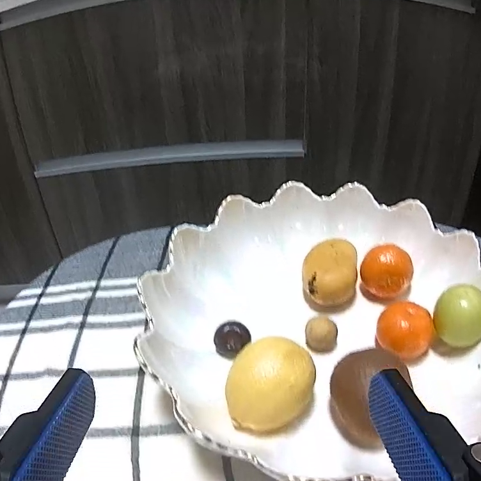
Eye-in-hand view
If the brown kiwi were nudged slightly to the left in the image, would the gap between it and the green apple in the photo shrink?
no

For someone behind the camera facing the same way, is the green apple on their left-hand side?
no

If this photo were rotated 180 degrees, would the mango end up right of centre?
no

From the camera's view, which way should the dark plum be slid if it is meant to get closer to the brown kiwi sideways: left or right?
right

